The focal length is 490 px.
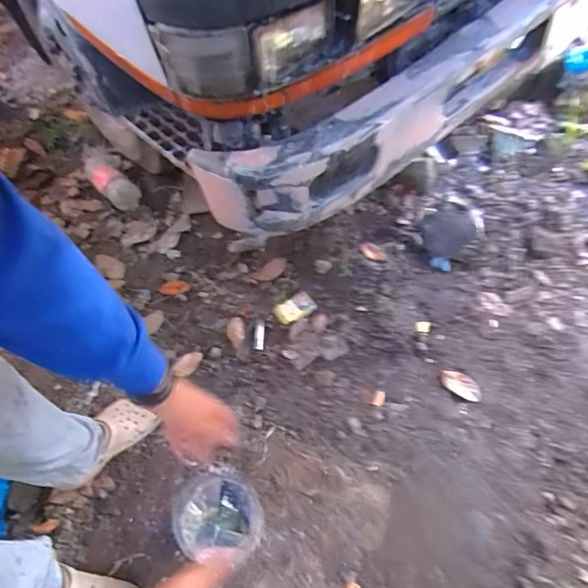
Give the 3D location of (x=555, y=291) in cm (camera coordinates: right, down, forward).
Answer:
(77.9, -0.7, 147.4)

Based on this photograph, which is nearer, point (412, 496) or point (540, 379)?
point (412, 496)

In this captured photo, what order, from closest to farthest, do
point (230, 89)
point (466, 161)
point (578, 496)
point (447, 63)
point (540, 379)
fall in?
point (230, 89), point (447, 63), point (578, 496), point (540, 379), point (466, 161)

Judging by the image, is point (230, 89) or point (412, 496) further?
point (412, 496)

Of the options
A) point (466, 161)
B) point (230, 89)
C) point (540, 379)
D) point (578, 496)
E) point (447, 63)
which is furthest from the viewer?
point (466, 161)

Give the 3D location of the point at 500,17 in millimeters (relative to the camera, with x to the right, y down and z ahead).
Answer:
(437, -582, 1063)

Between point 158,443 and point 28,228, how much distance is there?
96.0 cm

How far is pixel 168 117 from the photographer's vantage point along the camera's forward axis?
4.025ft

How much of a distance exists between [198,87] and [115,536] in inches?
38.15

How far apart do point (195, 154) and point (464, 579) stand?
103.5 cm

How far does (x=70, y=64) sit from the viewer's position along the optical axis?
1.48 meters

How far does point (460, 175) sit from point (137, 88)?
1049mm

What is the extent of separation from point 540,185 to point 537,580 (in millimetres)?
1210

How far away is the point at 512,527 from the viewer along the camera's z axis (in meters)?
1.09

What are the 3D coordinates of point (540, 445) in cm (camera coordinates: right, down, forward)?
(60.3, 37.2, 120.2)

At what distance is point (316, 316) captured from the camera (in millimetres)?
1455

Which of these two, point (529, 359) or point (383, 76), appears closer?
point (383, 76)

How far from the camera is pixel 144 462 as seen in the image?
121.3 cm

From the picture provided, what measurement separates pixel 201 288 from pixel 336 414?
1.857ft

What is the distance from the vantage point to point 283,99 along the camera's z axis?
2.884ft

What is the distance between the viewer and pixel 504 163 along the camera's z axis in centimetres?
172.7

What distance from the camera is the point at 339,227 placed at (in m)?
1.53

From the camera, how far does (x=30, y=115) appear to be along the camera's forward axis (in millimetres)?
1973
